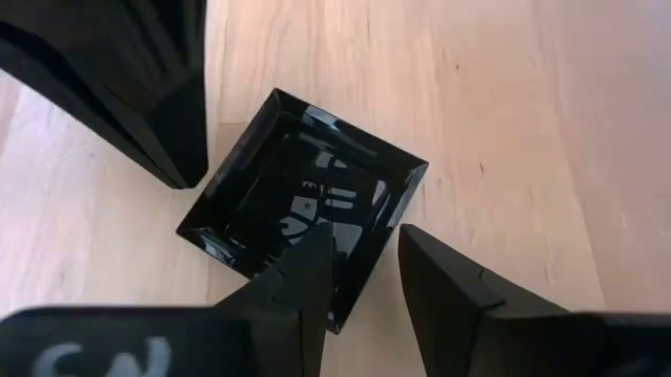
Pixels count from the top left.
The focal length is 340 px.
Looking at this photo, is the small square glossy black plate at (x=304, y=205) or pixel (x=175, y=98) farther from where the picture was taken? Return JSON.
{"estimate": "small square glossy black plate at (x=304, y=205)"}
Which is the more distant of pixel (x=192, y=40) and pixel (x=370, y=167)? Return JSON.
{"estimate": "pixel (x=370, y=167)"}
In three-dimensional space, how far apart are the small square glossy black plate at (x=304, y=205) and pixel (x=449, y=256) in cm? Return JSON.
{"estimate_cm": 6.2}
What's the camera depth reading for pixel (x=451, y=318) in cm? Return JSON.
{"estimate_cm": 7.1}
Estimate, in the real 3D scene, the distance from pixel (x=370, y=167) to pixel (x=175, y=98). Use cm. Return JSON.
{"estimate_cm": 7.0}
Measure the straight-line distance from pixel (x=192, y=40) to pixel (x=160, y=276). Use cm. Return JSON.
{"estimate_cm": 8.6}
